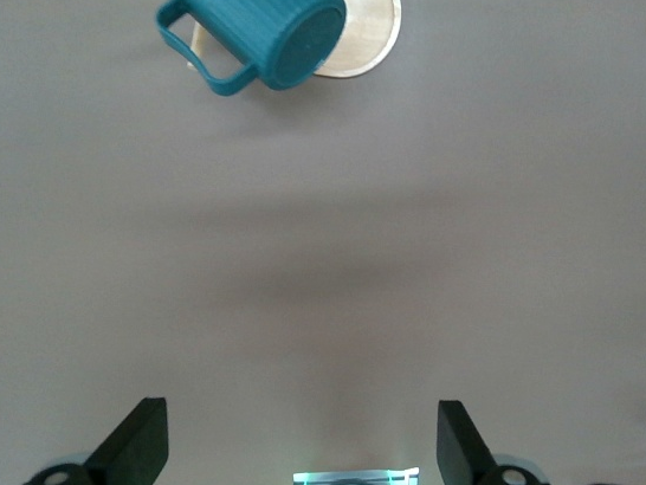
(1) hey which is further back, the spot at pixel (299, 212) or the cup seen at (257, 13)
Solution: the spot at pixel (299, 212)
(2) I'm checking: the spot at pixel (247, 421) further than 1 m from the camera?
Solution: no
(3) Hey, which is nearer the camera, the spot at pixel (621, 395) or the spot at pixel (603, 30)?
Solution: the spot at pixel (603, 30)
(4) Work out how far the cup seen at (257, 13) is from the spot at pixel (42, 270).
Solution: 0.509 m
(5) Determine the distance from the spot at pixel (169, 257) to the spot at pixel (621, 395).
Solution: 0.688 m
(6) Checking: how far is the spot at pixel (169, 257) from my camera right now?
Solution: 0.610 m
